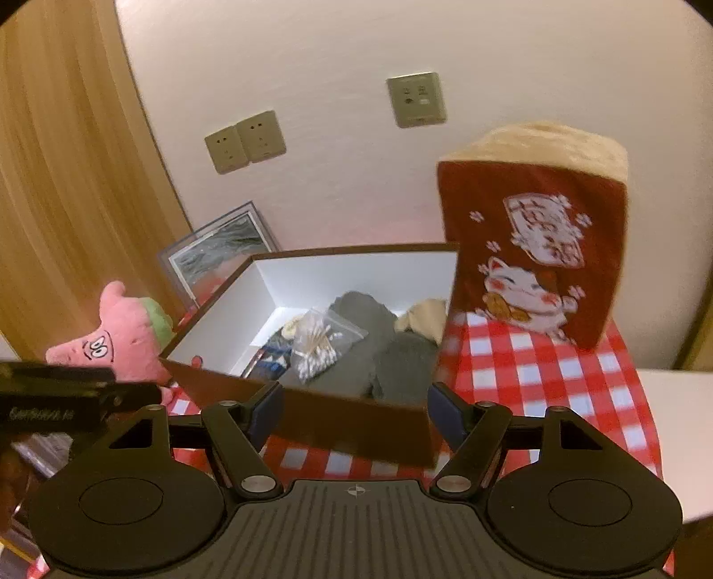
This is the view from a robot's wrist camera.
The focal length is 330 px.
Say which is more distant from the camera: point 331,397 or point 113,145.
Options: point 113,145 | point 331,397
point 113,145
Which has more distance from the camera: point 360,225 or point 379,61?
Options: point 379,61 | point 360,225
point 360,225
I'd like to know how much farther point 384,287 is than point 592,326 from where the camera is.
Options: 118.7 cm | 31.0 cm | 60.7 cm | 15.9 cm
15.9 cm
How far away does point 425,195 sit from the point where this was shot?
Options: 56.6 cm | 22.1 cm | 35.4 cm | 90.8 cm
56.6 cm
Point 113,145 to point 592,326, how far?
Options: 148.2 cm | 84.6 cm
84.6 cm
